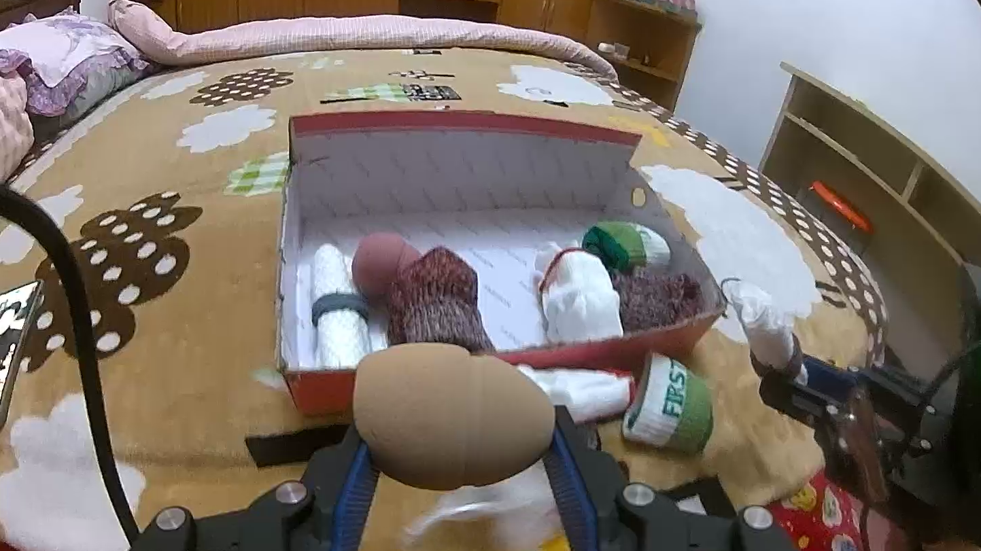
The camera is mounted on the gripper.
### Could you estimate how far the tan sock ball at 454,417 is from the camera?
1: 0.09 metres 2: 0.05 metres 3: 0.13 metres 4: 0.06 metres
1

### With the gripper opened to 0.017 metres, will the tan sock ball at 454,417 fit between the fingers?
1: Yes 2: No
2

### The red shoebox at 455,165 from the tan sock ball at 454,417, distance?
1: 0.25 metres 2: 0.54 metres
1

